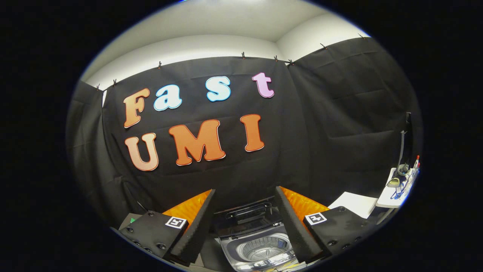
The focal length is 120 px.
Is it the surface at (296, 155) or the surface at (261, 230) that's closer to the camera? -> the surface at (261, 230)
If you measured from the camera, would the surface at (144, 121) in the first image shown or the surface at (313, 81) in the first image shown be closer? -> the surface at (144, 121) in the first image shown
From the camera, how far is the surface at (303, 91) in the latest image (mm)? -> 1019 millimeters
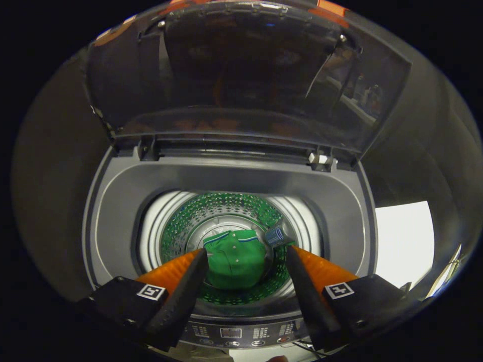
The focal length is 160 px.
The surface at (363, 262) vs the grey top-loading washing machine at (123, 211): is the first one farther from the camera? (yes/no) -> no
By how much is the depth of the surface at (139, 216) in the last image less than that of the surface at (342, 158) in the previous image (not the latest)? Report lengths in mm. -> 597 millimeters
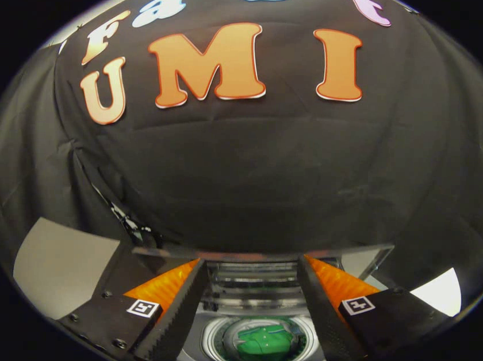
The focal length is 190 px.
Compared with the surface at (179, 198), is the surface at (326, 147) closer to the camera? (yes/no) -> yes
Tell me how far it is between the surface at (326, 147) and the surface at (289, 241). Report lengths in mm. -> 605 millimeters
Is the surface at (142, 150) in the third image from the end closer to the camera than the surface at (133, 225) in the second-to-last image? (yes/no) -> no
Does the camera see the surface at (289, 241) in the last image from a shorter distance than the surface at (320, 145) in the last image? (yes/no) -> no
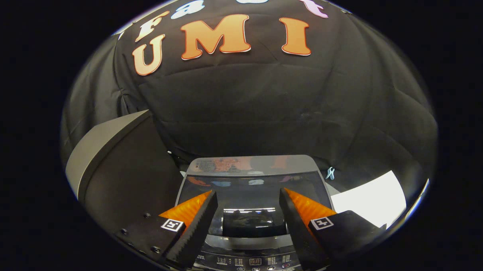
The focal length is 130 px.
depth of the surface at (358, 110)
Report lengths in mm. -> 597 millimeters
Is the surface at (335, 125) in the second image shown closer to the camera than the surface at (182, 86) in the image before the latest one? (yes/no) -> yes
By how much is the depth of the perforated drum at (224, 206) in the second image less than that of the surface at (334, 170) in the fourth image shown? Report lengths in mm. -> 723 millimeters
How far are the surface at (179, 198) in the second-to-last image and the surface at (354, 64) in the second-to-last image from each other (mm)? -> 961 millimeters
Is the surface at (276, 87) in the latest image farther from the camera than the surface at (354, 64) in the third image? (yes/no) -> yes
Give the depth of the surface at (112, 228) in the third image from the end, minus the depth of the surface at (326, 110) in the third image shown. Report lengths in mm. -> -365 millimeters
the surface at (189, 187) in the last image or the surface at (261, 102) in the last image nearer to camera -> the surface at (189, 187) in the last image
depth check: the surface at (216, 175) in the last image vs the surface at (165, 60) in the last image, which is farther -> the surface at (165, 60) in the last image
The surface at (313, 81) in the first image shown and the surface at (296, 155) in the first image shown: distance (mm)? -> 828 millimeters
